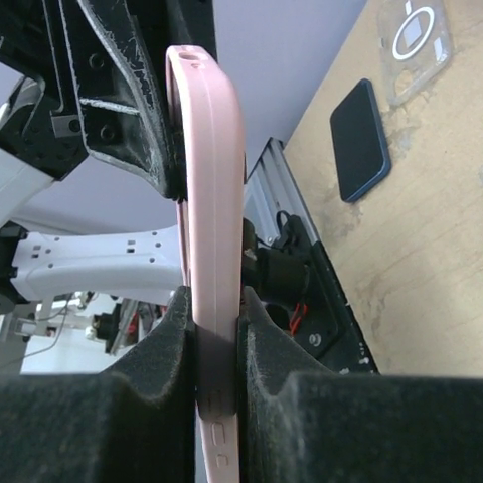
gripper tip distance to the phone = 38.0 centimetres
